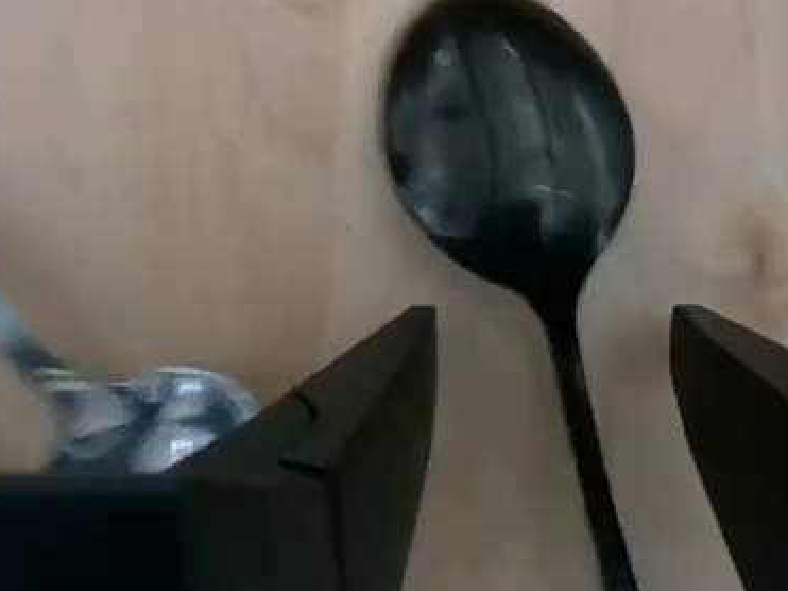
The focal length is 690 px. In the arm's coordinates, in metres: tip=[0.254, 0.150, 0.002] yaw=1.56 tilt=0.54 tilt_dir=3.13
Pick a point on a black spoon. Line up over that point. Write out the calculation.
Black spoon: pixel (510, 137)
Where the gripper would land: (551, 329)
Gap right in the picture ≈ -0.006 m
Gap up in the picture ≈ 0.030 m
Picture right, in the arm's axes = (cos(yaw), sin(yaw)) = (cos(1.56), sin(1.56)) = (0.011, 1.000)
Picture up, in the arm's axes = (-sin(yaw), cos(yaw)) = (-1.000, 0.011)
Move = gap right × picture right + gap up × picture up = -0.006 × (0.011, 1.000) + 0.030 × (-1.000, 0.011) = (-0.030, -0.006) m
Goal = tip + move = (0.254, 0.150) + (-0.030, -0.006) = (0.224, 0.144) m
Length of the move = √((-0.030)² + (-0.006)²) = 0.031 m
Lined up to begin with (within 0.02 m)? 0.031 ≥ 0.02, so no
